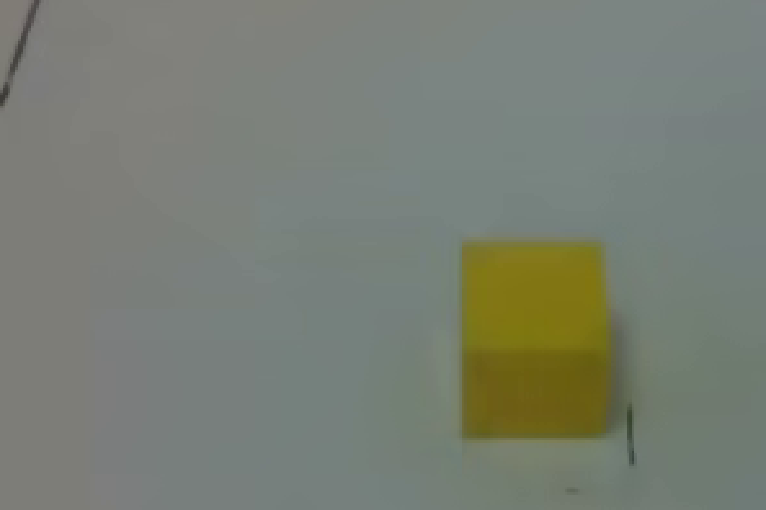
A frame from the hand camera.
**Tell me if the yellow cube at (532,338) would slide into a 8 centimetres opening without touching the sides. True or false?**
true

